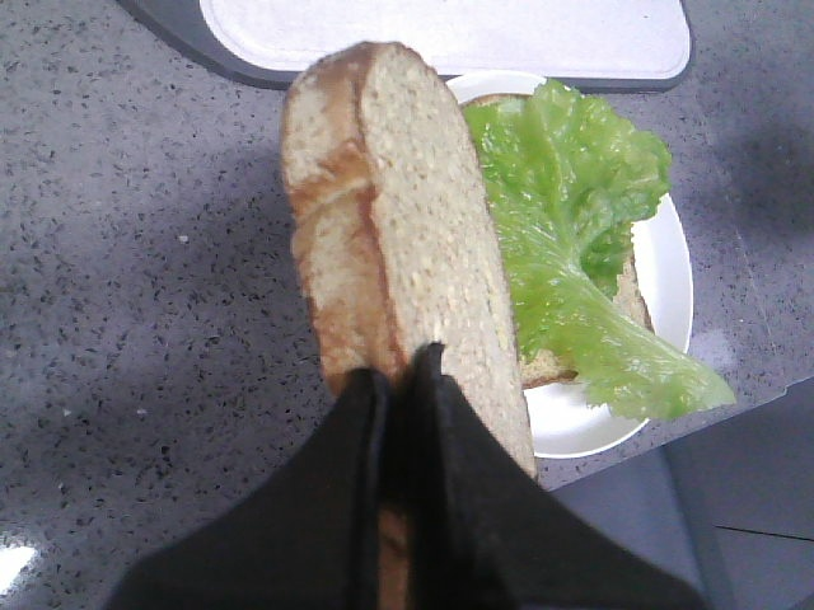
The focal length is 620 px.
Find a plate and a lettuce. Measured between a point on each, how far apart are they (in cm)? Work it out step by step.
Plate: at (569, 428), depth ≈ 28.5 cm
Lettuce: at (572, 174), depth ≈ 28.1 cm
Difference across the image ≈ 11.5 cm
Depth difference = 28.5 - 28.1 = 0.4 cm
Distance = sqrt(difference across the image^2 + depth difference^2) = sqrt(11.5^2 + 0.4^2) = 11.5 cm
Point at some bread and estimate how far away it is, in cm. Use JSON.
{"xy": [397, 253], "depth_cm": 12.3}
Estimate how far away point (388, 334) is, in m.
0.12
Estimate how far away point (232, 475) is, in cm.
22.8
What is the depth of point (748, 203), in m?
0.40
